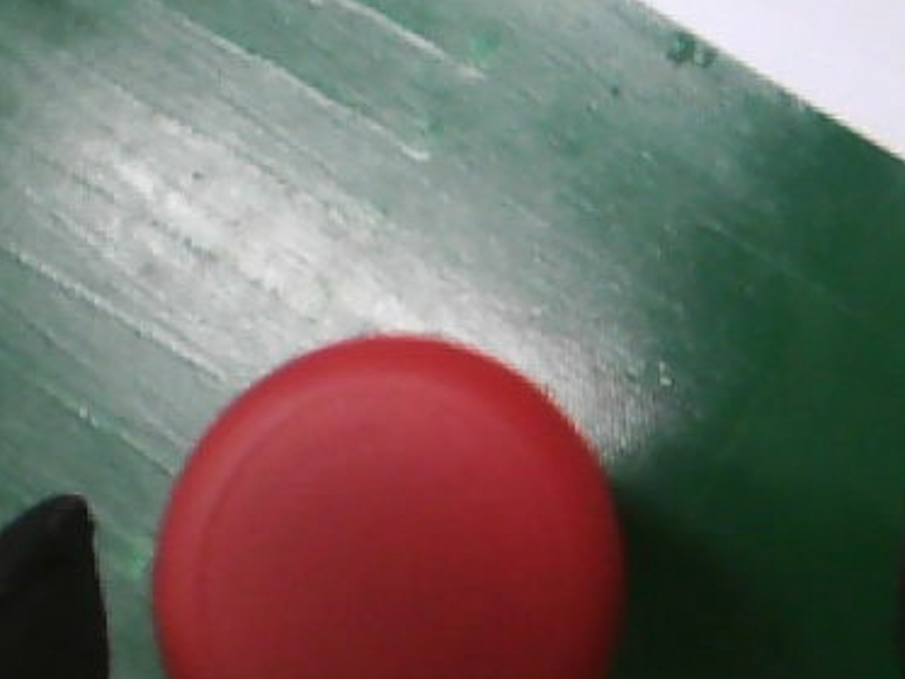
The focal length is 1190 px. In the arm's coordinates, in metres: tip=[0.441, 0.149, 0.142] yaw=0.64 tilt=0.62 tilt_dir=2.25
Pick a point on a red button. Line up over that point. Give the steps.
Red button: pixel (391, 541)
Spot straight below the gripper: (525, 581)
Offset right in the picture ≈ -0.011 m
Offset up in the picture ≈ 0.003 m
Picture right, in the arm's axes = (cos(yaw), sin(yaw)) = (cos(0.64), sin(0.64)) = (0.802, 0.597)
Picture up, in the arm's axes = (-sin(yaw), cos(yaw)) = (-0.597, 0.802)
Move = offset right * picture right + offset up * picture up = -0.011 * (0.802, 0.597) + 0.003 * (-0.597, 0.802) = (-0.011, -0.004) m
New position = tip + move = (0.441, 0.149) + (-0.011, -0.004) = (0.430, 0.145) m
Length of the move = sqrt((-0.011)^2 + (-0.004)^2) = 0.012 m
Lined up before the move (within 0.02 m)? 0.012 < 0.02, so yes
